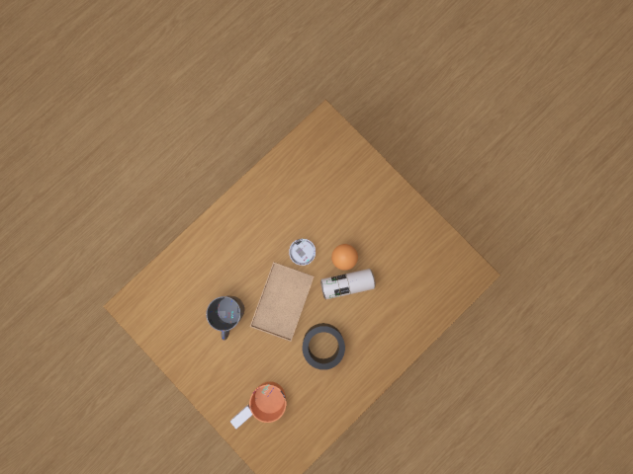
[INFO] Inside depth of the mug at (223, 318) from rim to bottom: 7.4 centimetres
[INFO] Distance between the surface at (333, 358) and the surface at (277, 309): 18.9 centimetres
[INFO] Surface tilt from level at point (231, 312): 0 deg
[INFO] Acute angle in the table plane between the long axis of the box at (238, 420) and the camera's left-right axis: 41 deg
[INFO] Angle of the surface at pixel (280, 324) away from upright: 90 deg
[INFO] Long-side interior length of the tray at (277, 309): 16.9 centimetres
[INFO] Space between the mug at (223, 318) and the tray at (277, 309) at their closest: 2.6 centimetres
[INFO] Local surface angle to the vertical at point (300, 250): 90 deg
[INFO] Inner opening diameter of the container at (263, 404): 8.4 centimetres
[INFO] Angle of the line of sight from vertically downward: 4 deg
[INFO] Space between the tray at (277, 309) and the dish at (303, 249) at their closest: 1.5 centimetres
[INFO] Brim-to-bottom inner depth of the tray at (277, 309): 1.4 centimetres
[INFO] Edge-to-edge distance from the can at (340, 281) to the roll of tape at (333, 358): 6.3 centimetres
